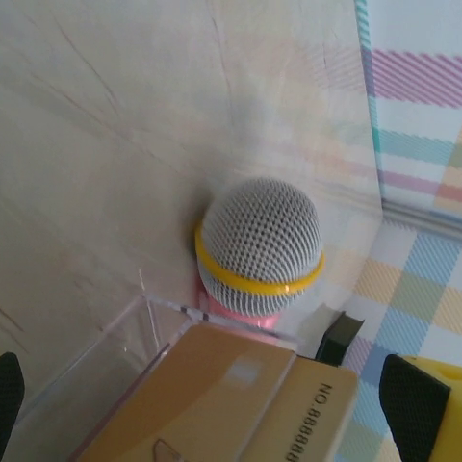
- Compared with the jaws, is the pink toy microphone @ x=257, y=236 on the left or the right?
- right
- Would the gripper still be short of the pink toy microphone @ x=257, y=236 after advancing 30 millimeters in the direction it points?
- yes
